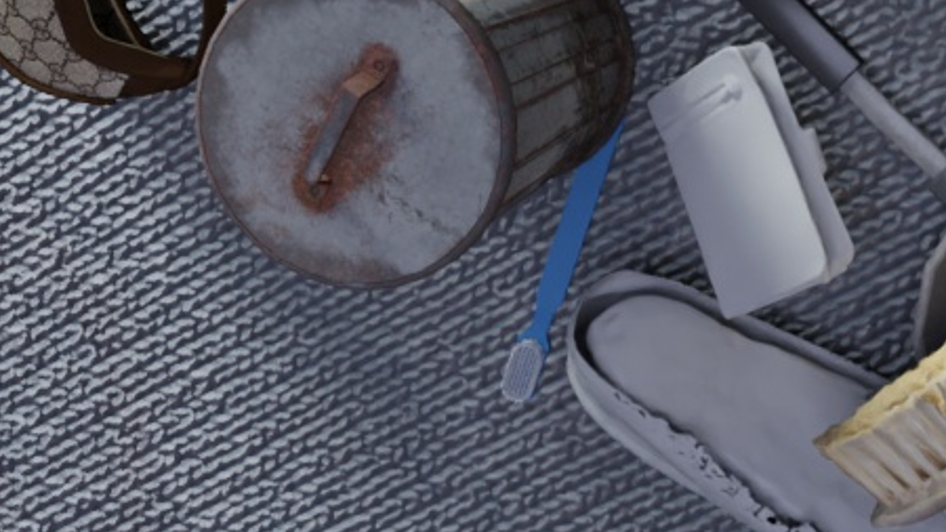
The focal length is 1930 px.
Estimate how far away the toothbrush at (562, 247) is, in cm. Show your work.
Opposite edges: (619, 125), (524, 403)
Physical span across the line of sight: about 14.4 cm
Apparent span = sqrt((619 - 524)^2 + (403 - 125)^2) = 294 px
Depth = focal length * physical span / apparent span = 1930 * 14.4 / 294 = 94.5 cm
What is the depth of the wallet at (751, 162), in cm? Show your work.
Opposite edges: (708, 55), (793, 296)
Physical span across the line of sight: about 11.8 cm
Apparent span = sqrt((793 - 708)^2 + (296 - 55)^2) = 256 px
Depth = focal length * physical span / apparent span = 1930 * 11.8 / 256 = 89.0 cm
